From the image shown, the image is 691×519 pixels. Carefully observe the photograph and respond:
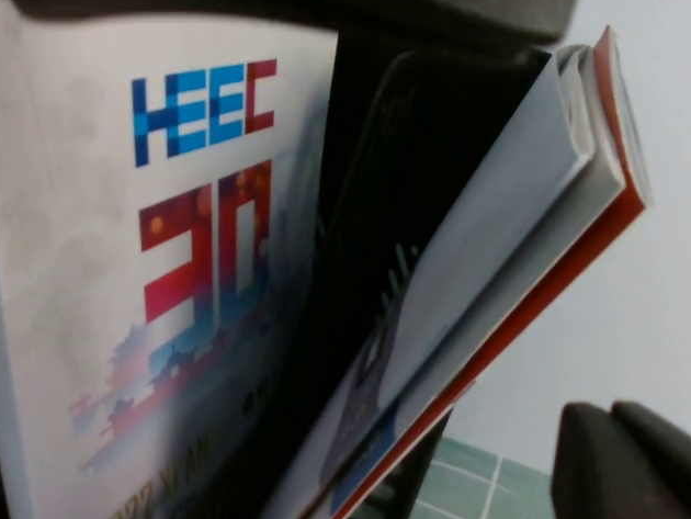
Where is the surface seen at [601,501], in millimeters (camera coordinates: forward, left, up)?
(82, -31, -30)

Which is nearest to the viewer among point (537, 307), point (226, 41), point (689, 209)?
point (537, 307)

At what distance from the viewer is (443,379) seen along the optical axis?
190 mm

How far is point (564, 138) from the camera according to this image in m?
0.185

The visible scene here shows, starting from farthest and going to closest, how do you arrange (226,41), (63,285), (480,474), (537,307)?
(480,474), (226,41), (63,285), (537,307)

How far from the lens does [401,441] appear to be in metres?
0.205

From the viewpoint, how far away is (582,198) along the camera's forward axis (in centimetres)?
16.4

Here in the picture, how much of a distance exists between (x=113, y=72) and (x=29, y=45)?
0.034 metres

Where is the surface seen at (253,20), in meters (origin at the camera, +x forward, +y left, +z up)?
(0.284, 0.039, 0.102)

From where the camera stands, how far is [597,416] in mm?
106

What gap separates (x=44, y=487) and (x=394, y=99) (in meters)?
0.235

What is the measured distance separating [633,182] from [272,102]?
196 millimetres

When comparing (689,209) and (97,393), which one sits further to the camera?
(689,209)

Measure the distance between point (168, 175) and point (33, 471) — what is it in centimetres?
11.6

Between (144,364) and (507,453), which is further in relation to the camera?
(507,453)

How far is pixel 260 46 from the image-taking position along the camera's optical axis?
29.5cm

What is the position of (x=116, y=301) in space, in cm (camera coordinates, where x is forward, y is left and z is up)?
(24.5, 8.4, -1.5)

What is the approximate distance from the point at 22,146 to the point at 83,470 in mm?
126

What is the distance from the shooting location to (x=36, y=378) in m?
0.219

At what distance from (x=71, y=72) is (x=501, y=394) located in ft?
1.093

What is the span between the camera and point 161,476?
11.77 inches

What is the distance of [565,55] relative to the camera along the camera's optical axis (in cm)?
28.2

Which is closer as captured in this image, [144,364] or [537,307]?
[537,307]
